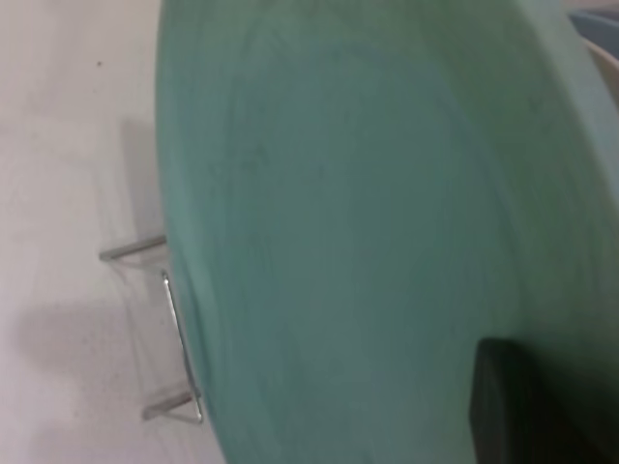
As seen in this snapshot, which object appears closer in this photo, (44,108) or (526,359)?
(526,359)

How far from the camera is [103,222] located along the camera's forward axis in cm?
32.2

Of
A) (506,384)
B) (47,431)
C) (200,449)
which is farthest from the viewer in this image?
(200,449)

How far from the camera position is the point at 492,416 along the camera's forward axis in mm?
104

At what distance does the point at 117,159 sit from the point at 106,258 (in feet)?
0.182

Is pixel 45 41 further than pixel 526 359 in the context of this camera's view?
Yes

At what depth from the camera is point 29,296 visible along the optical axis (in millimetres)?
302

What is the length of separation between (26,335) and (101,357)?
3.8 centimetres

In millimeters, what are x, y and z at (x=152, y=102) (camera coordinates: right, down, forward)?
(-88, -78, 342)

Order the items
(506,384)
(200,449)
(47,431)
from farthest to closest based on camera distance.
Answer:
(200,449) > (47,431) > (506,384)

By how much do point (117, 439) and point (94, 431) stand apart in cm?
1.3

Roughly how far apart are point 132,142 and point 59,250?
72 millimetres

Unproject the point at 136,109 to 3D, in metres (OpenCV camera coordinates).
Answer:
(-0.096, -0.073, 0.338)

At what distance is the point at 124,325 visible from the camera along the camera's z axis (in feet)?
1.053

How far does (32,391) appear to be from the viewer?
0.298 m

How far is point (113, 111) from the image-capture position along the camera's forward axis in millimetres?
332

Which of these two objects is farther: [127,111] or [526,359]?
[127,111]

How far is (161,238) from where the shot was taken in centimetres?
33.4

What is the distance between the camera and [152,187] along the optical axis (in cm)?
33.6

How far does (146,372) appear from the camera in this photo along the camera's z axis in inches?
12.74

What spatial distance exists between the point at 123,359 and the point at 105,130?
4.95 inches

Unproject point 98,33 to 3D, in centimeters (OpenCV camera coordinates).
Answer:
(-11.5, -11.4, 33.3)

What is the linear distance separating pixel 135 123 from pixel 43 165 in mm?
55
